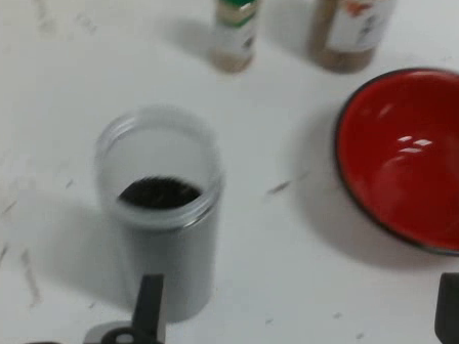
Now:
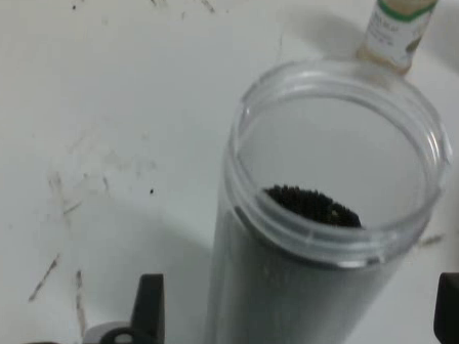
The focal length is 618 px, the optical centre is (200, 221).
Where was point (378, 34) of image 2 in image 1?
[221, 37]
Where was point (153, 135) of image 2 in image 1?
[62, 140]
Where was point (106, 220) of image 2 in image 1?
[37, 212]
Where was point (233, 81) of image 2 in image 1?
[119, 86]
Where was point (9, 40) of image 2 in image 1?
out of view
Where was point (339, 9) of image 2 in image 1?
[195, 13]
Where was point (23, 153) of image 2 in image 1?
out of view
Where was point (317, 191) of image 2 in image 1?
[171, 177]
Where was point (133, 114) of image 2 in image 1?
[44, 125]
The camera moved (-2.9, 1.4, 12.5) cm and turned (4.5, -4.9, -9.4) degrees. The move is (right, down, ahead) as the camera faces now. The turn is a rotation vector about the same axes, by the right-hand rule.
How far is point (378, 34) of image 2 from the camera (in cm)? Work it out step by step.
Match in image 1: (221, 37)
Lens distortion: small
Without the rotation = (221, 37) rotated by (-4.5, 4.9, 9.4) degrees = (299, 97)
Parallax in x = 299 − 378 = -79 px
Pixels from centre = 299 − 200 = 99 px
Depth = (focal length × move right − pixels from centre × move ahead) / parallax = (618 × (-2.9) − 99 × 12.5) / (-79) = (-1792.2 − 1237.5) / (-79) = -3029.7 / (-79) = 38.4 cm
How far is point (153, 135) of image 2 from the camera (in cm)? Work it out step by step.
Match in image 1: (62, 140)
Lens distortion: small
Without the rotation = (62, 140) rotated by (-4.5, 4.9, 9.4) degrees = (128, 173)
Parallax in y = 173 − 135 = 38 px
Pixels from centre = 173 − 221 = -48 px
Depth = (focal length × move down − pixels from centre × move ahead) / parallax = (618 × 1.4 − (-48) × 12.5) / 38 = (865.2 − (-600)) / 38 = 1465.2 / 38 = 38.6 cm
